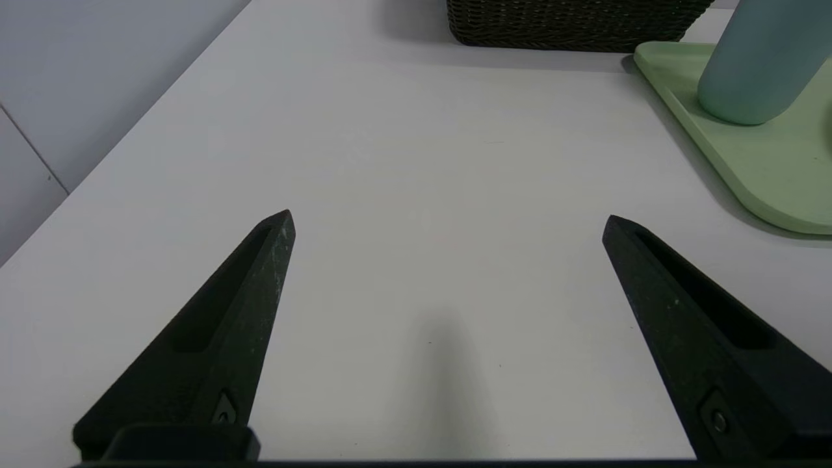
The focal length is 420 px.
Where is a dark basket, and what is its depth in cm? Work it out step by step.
Location: (570, 25)
Edge pixels: (450, 26), (689, 26)
Span in pixels = 689 - 450 = 239 px
Physical span ≈ 23.7 cm
Distance from the camera = focal length * physical span / span in pixels = 420 * 23.7 / 239 = 41.6 cm
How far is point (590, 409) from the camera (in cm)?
17.7
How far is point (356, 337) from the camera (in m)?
0.198
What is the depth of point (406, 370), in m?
0.187
